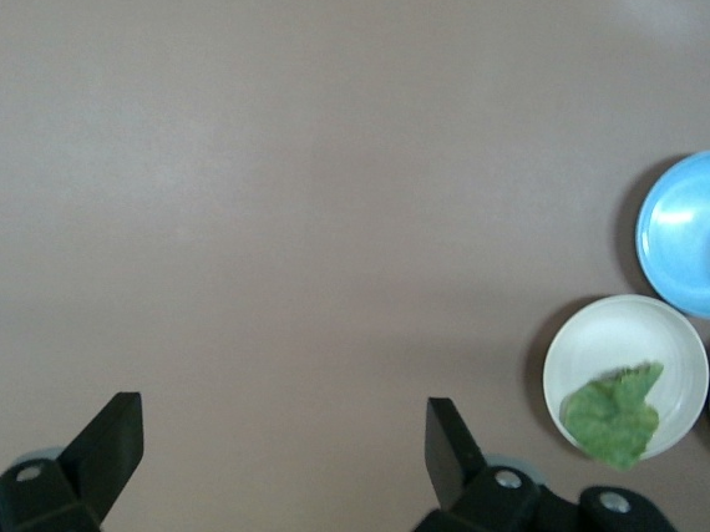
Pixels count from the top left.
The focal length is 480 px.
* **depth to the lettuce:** 22.7 in.
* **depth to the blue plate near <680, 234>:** 22.8 in.
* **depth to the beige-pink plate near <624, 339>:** 23.2 in.
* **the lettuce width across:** 4.5 in.
